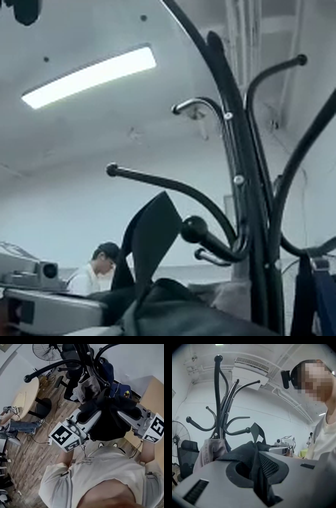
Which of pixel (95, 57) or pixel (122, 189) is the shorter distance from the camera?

pixel (95, 57)

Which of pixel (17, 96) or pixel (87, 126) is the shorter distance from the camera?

pixel (17, 96)

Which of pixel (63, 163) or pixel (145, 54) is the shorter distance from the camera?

pixel (145, 54)

